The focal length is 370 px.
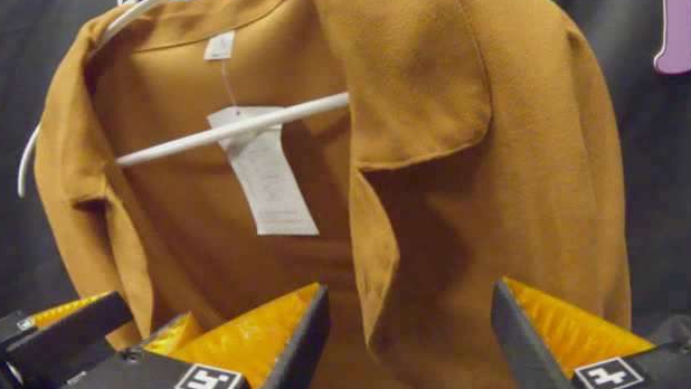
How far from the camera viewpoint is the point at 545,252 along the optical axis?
0.132m

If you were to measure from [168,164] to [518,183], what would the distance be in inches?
7.55

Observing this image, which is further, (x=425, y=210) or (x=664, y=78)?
(x=664, y=78)

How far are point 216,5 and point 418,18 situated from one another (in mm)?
126

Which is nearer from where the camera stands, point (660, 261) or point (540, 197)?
point (540, 197)

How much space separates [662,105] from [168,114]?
843mm

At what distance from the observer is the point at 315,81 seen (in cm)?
16.3

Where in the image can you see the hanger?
[233,130]

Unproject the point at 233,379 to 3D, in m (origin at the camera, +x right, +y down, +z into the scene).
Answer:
(-0.030, 0.054, 0.077)

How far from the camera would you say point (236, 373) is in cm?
8.0

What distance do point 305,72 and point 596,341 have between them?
17.2cm

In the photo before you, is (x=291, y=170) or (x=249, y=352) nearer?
(x=249, y=352)

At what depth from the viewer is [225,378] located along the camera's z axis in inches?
3.03

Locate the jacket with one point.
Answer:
[467,183]

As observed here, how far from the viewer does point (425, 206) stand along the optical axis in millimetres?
152

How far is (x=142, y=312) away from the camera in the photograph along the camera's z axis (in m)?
0.165

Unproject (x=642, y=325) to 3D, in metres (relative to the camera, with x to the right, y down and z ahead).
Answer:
(0.878, 0.519, 0.762)

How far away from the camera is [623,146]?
0.589 m

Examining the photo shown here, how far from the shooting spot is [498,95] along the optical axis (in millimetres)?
123
